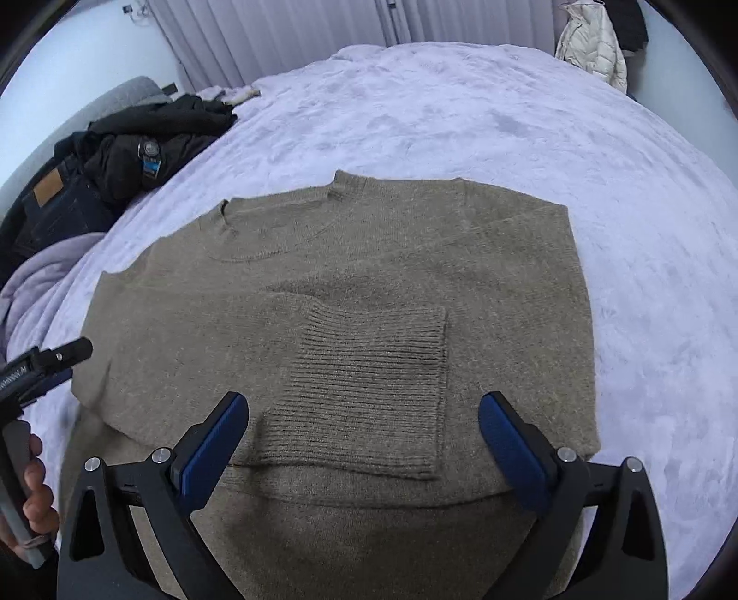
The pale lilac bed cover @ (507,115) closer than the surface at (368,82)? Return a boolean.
true

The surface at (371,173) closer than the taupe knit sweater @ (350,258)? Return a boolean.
false

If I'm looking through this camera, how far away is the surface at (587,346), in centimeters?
around 10.4 cm

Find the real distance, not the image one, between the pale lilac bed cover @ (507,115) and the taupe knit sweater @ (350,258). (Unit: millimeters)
around 263 mm

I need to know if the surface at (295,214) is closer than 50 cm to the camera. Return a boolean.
true

